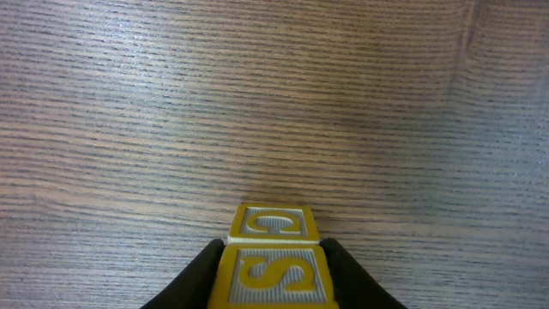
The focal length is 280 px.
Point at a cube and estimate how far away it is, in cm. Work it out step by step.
Position in the image: (266, 224)
Edge pixels: (233, 223), (315, 224)
Span in pixels = √((315 − 233)² + (224 − 223)²) = 82 px
Real span ≈ 2.9 cm
Depth = focal length × real span / span in pixels = 280 × 2.9 / 82 = 9.9 cm
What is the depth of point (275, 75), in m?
0.11
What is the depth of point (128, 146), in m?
0.11
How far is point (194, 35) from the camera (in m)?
0.10
